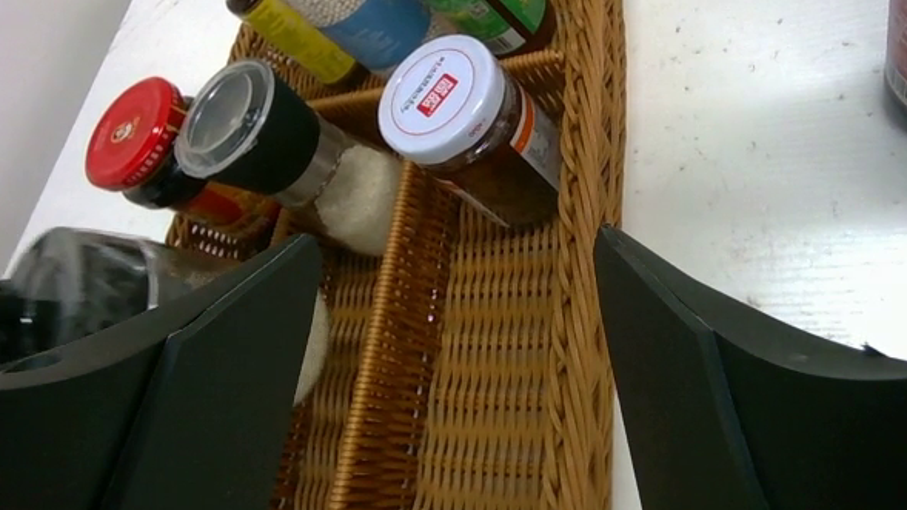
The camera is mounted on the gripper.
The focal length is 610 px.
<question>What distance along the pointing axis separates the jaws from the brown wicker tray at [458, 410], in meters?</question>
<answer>0.020 m.</answer>
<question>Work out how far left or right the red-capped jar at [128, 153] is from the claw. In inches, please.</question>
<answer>Left by 6.7 in.</answer>
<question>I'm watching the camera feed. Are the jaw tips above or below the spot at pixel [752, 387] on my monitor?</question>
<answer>Above.</answer>
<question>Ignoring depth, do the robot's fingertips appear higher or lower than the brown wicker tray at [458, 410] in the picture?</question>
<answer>Higher.</answer>
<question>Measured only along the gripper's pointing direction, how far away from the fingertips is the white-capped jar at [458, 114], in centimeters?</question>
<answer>10.0 cm.</answer>
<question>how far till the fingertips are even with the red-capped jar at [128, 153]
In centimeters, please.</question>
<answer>12.1 cm.</answer>
